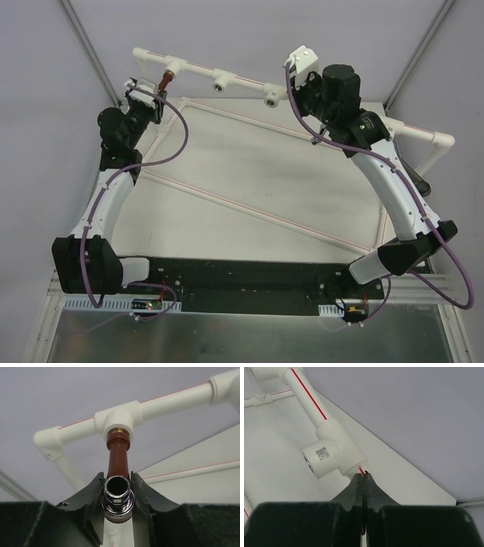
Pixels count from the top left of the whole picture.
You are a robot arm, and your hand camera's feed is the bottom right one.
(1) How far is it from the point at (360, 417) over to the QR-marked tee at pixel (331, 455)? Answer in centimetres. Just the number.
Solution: 53.8
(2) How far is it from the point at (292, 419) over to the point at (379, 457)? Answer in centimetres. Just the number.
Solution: 38.3
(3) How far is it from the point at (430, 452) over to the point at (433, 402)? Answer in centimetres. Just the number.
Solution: 20.5
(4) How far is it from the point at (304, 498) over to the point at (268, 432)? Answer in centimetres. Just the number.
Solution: 27.2
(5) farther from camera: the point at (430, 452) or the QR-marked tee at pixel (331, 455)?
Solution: point at (430, 452)
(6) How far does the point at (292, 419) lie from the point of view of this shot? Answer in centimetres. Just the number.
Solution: 57.1
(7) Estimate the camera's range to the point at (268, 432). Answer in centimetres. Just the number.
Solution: 52.1
